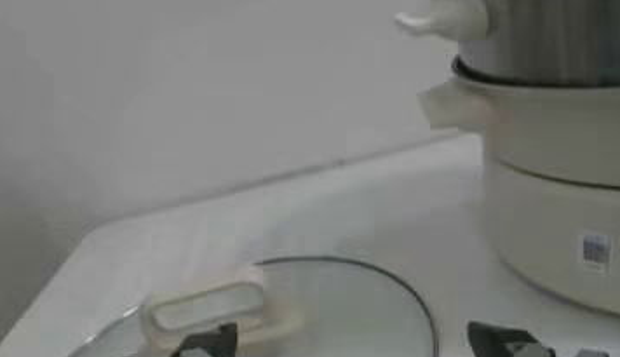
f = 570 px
Can you tell how far the cover at [363, 300] is from the camera?
Answer: 42.6 centimeters.
Is the spot at [458, 277] less than 19 centimeters out from the lens?
Answer: No.
what depth is the spot at [587, 39] at
Answer: 27.7 centimeters.
i need the depth for the spot at [399, 317]
Answer: 39.5 centimeters.
I'm wondering how far the spot at [587, 39] is from the cover at [363, 300].
Answer: 23.8 centimeters.
